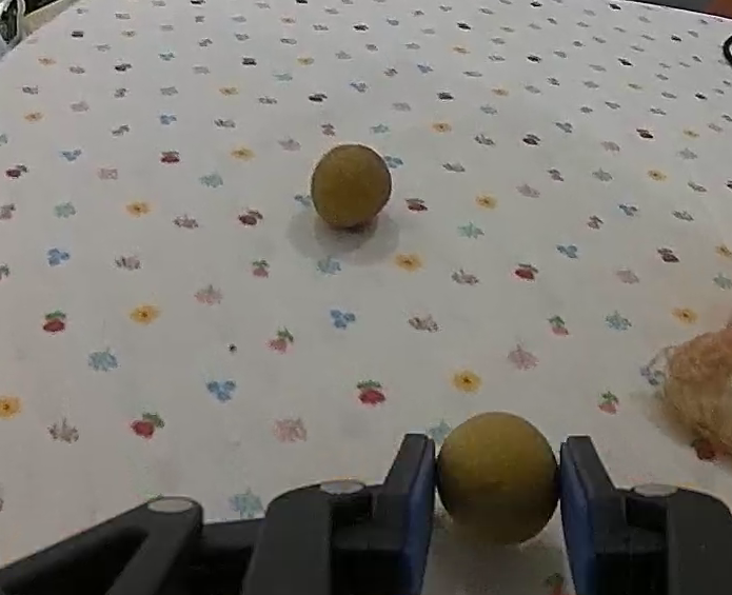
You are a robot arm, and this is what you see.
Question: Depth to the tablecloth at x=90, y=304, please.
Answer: ~0.211m

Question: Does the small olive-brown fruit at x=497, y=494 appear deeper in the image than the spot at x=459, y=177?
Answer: no

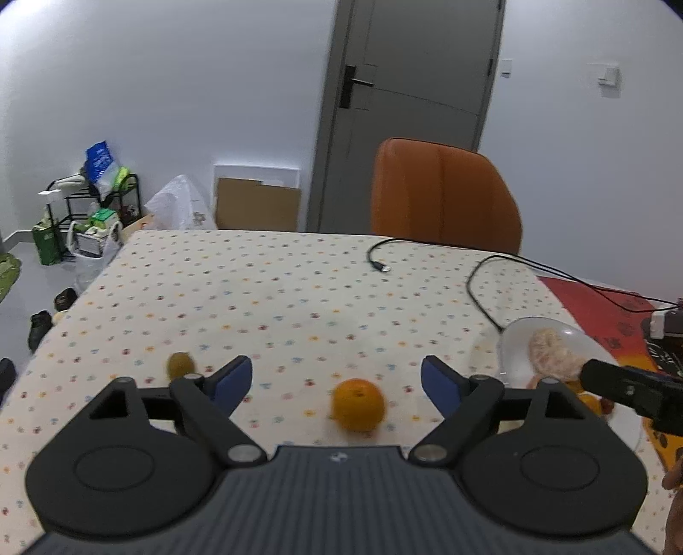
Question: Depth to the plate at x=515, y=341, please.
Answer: ~0.299m

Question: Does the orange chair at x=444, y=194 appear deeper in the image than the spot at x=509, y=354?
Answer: yes

